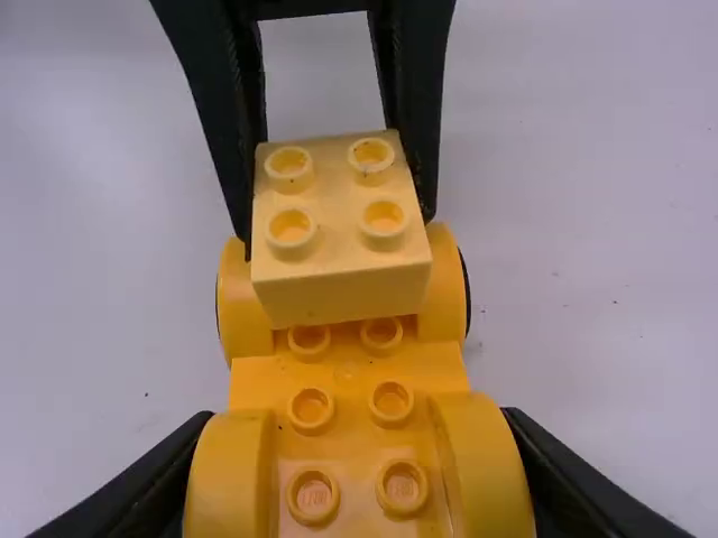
**Question:** Please report the distance between the lens and the pale block located at <338, 224>.
**Answer:** 0.085 m

**Question:** how far is pixel <701, 286> from the pale block located at <338, 224> in real life
**Answer:** 0.118 m

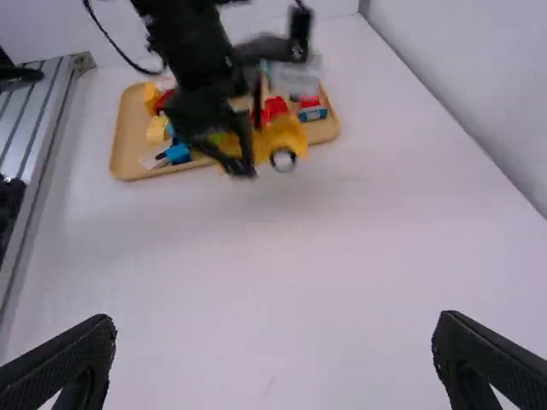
**Question:** Please report the distance between the lens and the wooden tray located at <125, 141>.
**Answer:** 0.581 m

**Question:** how far is pixel <409, 184> from the wooden tray located at <125, 141> in real life
**Answer:** 0.471 m

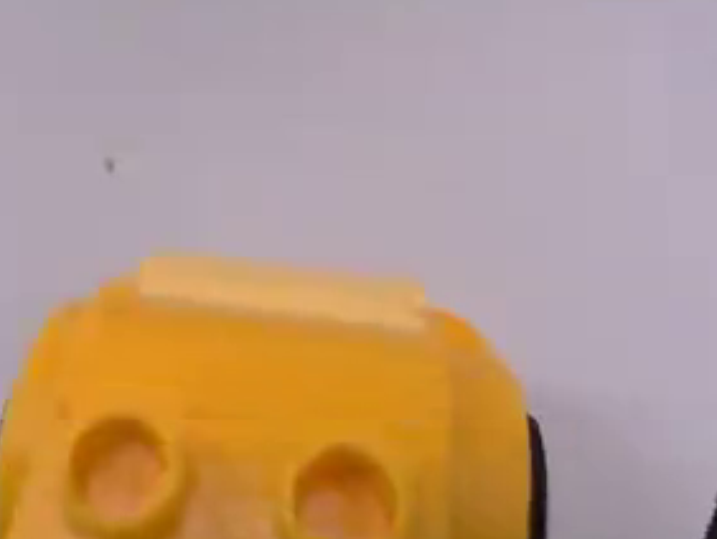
**Question:** Please report the distance between the lens and the yellow taxi located at <237, 443>.
**Answer:** 0.083 m

**Question:** how far is the yellow taxi located at <237, 443> from pixel <713, 286> in real life
**Answer:** 0.098 m

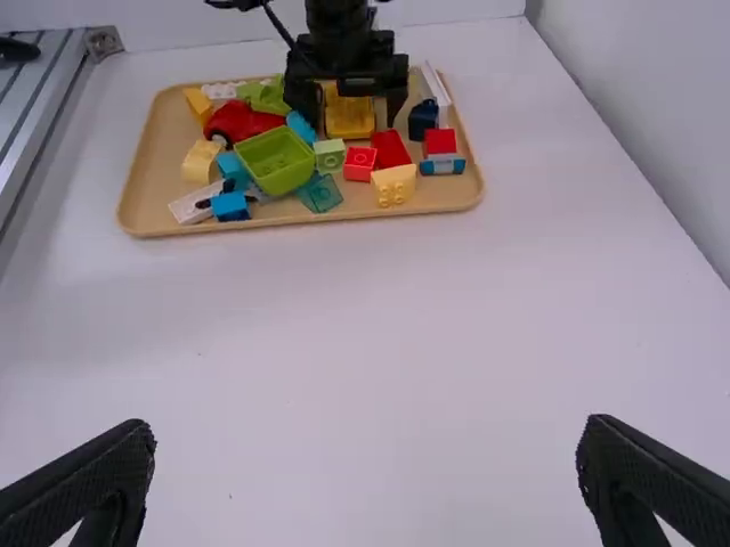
**Question:** Please report the distance between the lens and the red car located at <242, 120>.
**Answer:** 0.510 m

**Question:** how far is the red block located at <359, 163> from the pale yellow block located at <394, 185> in real life
**Answer:** 0.051 m

